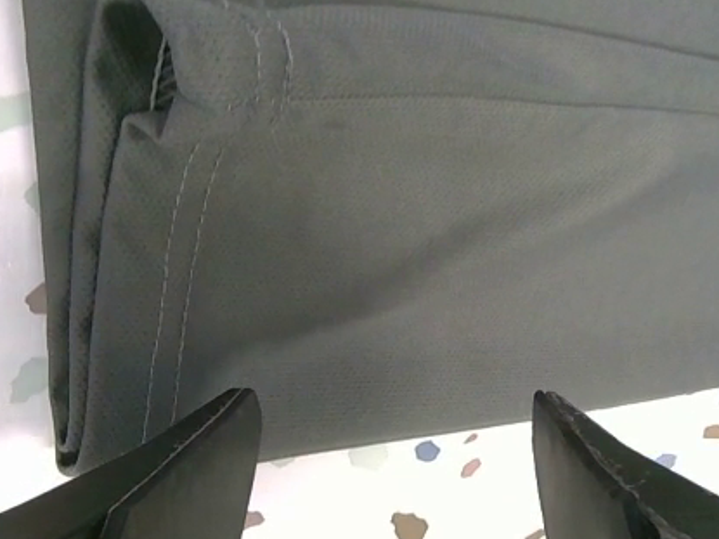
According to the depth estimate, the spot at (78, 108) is 14 cm from the camera.
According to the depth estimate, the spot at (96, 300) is 15 cm from the camera.
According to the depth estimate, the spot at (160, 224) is 15 cm from the camera.
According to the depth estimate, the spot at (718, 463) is 28 cm from the camera.
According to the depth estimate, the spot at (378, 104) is 16 cm from the camera.
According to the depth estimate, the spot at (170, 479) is 10 cm from the camera.
